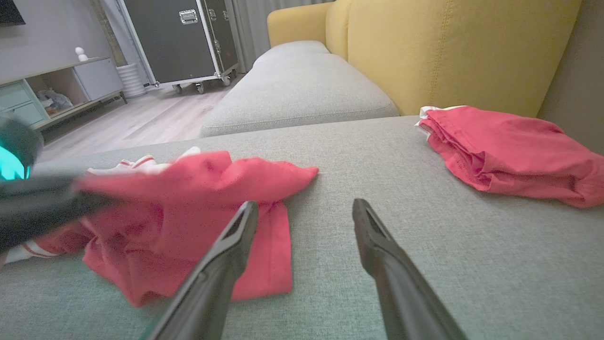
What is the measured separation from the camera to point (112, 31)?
8.876 ft

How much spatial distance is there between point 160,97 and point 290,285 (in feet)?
10.167

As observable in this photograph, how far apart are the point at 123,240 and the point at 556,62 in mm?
804

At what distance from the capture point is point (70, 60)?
2356 millimetres

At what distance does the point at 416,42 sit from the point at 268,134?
0.428 metres

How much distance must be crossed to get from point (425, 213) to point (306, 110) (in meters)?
0.454

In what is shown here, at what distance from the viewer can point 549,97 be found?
526 millimetres

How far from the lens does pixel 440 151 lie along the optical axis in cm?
29.0

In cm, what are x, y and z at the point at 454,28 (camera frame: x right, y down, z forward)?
(30.2, -28.0, 47.0)

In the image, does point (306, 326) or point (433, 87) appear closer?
point (306, 326)

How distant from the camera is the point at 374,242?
3.13 inches

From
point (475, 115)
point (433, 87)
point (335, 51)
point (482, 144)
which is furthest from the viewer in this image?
point (335, 51)

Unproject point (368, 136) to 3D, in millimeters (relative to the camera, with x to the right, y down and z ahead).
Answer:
(100, -50, 358)

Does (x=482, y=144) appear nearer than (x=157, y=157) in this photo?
Yes

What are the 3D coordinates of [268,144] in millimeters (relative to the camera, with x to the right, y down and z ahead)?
(-51, -38, 357)

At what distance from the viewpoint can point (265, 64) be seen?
1264mm

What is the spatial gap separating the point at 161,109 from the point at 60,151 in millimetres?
851

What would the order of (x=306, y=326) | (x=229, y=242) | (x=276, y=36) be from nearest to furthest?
(x=229, y=242), (x=306, y=326), (x=276, y=36)

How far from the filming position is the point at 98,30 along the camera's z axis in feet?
8.958

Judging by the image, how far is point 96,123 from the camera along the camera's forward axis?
2.110 metres

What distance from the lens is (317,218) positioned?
0.697ft

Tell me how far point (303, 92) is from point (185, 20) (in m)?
2.190
